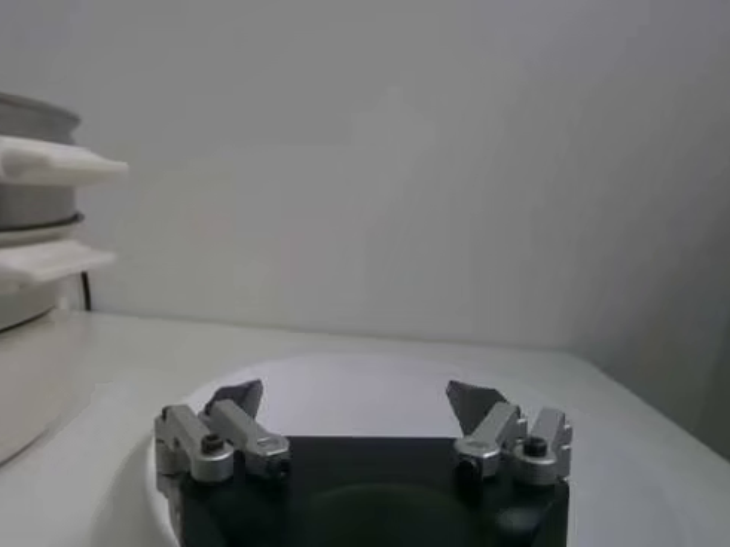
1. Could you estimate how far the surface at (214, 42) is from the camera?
Its depth is about 54.9cm.
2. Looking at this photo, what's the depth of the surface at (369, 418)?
Depth: 40.0cm.
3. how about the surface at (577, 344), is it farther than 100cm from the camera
nope
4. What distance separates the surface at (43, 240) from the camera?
I'd say 28.1cm.
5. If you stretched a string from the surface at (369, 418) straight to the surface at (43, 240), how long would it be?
Somewhere around 26.9cm.
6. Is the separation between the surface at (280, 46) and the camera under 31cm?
nope
